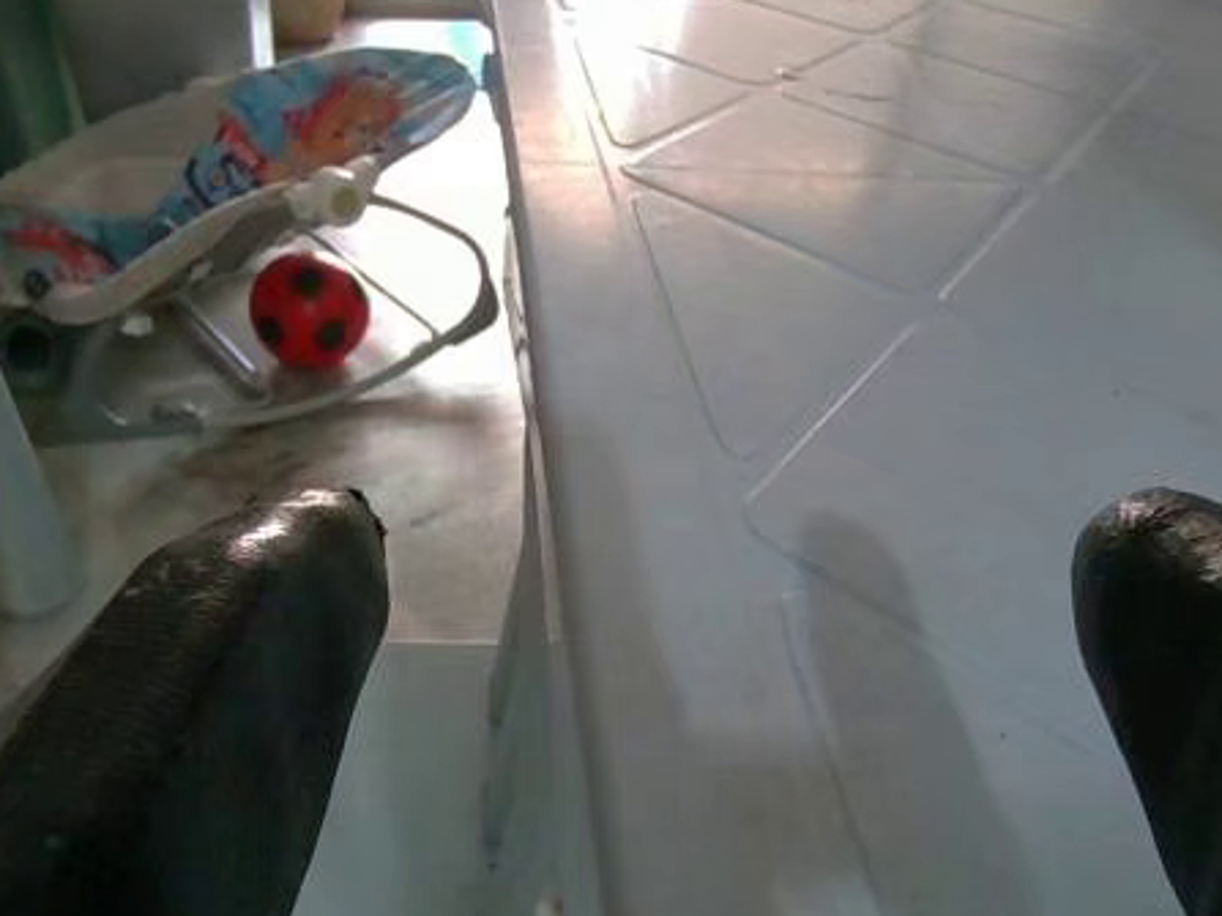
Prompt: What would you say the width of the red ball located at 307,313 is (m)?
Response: Around 0.141 m

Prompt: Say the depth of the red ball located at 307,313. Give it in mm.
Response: Around 1310 mm

